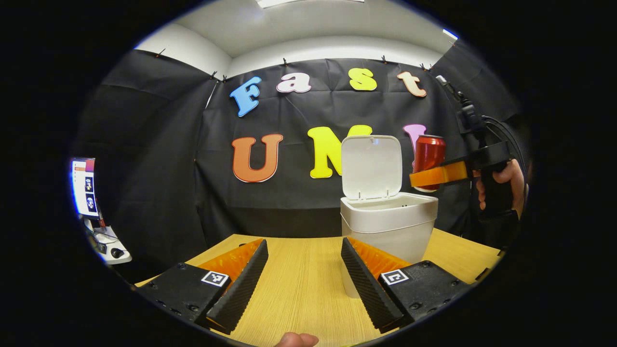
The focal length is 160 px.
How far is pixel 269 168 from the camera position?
0.756 meters

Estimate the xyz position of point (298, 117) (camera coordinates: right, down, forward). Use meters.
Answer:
(-0.045, -0.350, 0.764)

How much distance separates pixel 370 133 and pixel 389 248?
0.663 meters

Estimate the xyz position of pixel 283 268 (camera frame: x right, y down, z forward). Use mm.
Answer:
(-77, 344, 416)

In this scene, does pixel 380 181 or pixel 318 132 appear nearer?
pixel 380 181

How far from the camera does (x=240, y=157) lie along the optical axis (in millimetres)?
764

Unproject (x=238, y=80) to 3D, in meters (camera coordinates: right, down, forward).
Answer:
(-0.480, -0.760, 0.808)

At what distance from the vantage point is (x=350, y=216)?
25.1 cm

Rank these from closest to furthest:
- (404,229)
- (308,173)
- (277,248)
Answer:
1. (404,229)
2. (277,248)
3. (308,173)

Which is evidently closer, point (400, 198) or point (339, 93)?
point (400, 198)

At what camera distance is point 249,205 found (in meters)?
0.734

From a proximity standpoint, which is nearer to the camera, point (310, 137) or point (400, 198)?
point (400, 198)

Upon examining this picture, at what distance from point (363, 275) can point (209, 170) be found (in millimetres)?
885

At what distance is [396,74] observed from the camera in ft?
2.296

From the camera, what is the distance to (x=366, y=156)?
0.390m

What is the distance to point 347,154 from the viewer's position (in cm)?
39.4

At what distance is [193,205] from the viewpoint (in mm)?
682

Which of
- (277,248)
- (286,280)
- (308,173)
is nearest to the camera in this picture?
(286,280)

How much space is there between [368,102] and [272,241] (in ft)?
3.183

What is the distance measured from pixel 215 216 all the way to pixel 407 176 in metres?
1.063

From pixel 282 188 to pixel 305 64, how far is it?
0.925 m

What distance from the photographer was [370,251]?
111mm

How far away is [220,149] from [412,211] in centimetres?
89.7
